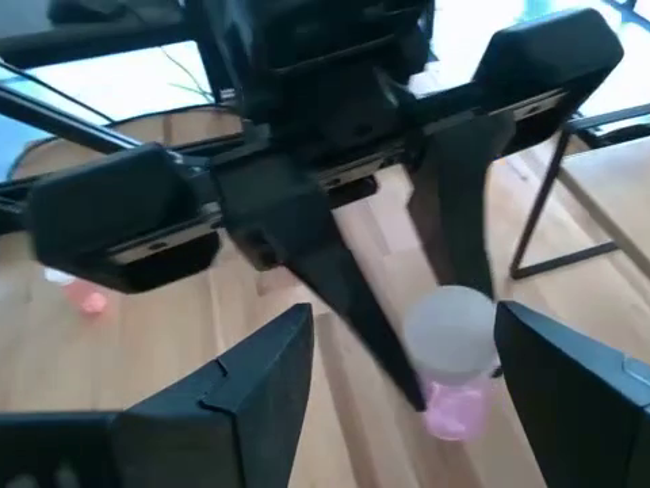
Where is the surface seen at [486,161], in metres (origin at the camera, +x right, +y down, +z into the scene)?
(0.054, -0.027, 0.141)

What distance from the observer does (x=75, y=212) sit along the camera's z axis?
4.81 inches

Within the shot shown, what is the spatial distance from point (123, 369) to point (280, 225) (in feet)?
1.114

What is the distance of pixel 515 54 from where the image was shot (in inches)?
5.54

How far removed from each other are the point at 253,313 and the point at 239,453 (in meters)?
0.375

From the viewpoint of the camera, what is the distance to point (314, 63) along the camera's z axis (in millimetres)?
129

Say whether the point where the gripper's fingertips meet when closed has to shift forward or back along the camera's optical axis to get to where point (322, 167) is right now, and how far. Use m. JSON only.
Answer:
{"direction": "forward", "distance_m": 0.037}

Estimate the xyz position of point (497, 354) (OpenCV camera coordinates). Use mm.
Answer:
(42, 27, 103)

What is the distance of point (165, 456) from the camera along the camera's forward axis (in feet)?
0.144

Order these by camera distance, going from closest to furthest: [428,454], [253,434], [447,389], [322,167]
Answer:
[253,434]
[447,389]
[322,167]
[428,454]

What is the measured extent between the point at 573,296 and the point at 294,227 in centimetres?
37.5

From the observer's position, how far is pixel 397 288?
433mm

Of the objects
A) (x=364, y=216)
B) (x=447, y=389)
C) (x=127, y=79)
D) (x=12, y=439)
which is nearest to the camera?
(x=12, y=439)

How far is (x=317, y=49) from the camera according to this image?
126mm

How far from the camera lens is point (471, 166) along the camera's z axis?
138 millimetres

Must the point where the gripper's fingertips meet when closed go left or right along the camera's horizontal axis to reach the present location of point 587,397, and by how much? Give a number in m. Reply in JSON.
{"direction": "right", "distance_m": 0.020}

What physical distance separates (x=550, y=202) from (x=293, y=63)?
1.478ft

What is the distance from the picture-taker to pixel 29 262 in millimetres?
502

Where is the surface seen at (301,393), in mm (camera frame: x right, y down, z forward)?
(-5, 31, 92)

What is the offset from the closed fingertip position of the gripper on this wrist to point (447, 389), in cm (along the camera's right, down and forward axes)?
(1.2, 2.2, 1.1)

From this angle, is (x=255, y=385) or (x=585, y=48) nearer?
(x=255, y=385)

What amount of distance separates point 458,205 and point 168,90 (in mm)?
675

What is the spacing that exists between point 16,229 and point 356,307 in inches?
21.22

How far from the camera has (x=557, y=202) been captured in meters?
0.484

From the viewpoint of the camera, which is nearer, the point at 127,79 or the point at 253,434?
the point at 253,434

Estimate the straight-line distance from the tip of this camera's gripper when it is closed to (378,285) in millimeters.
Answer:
333

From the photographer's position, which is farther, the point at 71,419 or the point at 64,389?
the point at 64,389
